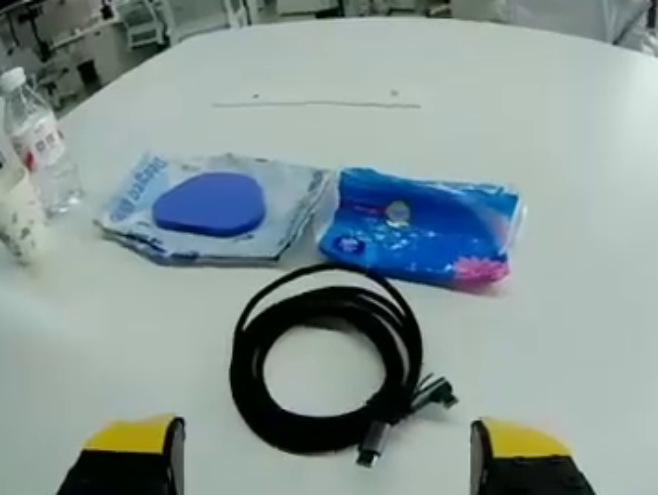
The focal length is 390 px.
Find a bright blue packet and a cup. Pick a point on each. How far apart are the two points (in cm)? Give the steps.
Bright blue packet: at (426, 227), depth ≈ 27.2 cm
Cup: at (12, 213), depth ≈ 28.7 cm
Difference across the image ≈ 37.2 cm
Depth difference = 28.7 − 27.2 = 1.5 cm
Distance = √(difference across the image² + depth difference²) = √(37.2² + 1.5²) = 37.2 cm
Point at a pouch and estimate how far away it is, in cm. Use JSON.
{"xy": [277, 200], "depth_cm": 31.9}
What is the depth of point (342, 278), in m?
0.261
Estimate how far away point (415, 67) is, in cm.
55.1
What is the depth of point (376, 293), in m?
0.248
